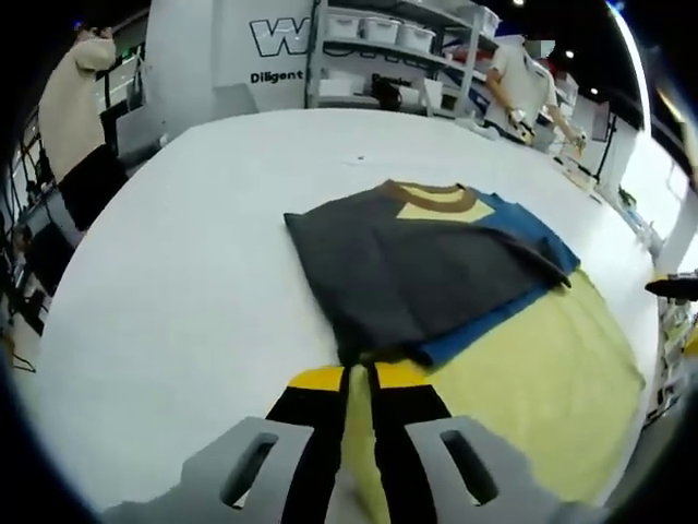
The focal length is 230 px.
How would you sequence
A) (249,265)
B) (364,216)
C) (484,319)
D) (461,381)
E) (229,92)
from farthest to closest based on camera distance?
1. (229,92)
2. (364,216)
3. (249,265)
4. (484,319)
5. (461,381)

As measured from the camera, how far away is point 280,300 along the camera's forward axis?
154 millimetres

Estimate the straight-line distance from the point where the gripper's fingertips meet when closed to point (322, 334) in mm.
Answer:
24

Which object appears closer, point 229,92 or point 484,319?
point 484,319

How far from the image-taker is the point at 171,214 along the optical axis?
0.214 meters

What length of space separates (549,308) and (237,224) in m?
0.322

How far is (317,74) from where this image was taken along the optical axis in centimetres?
135.6

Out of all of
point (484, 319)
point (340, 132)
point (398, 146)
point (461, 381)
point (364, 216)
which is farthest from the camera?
point (340, 132)

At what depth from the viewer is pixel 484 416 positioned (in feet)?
0.335

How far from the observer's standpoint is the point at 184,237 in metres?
0.189

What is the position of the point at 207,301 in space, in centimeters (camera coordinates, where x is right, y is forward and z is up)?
(-10.7, 14.4, -2.9)

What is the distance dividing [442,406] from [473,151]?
25.83 inches

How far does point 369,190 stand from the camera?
0.873 feet

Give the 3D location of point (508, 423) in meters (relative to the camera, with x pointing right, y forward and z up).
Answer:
(0.100, 0.096, -0.103)

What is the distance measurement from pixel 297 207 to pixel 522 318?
0.243 m

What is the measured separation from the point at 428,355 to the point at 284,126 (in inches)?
23.81

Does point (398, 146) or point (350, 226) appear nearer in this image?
point (350, 226)

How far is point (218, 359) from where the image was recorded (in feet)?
0.383

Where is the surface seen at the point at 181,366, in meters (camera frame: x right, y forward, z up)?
(-0.111, 0.107, -0.067)

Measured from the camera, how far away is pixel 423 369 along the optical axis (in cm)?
12.5

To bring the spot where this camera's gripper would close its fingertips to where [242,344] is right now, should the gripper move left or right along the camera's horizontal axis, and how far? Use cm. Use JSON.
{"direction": "left", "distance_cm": 6.7}

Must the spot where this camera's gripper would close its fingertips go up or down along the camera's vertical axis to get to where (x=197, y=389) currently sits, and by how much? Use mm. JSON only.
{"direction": "down", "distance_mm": 26}

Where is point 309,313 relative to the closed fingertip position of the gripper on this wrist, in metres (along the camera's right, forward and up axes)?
(-0.027, 0.025, 0.016)

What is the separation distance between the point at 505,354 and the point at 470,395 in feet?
0.151

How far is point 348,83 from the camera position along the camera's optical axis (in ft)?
4.998

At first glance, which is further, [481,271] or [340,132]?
[340,132]

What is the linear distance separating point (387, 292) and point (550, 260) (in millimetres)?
213
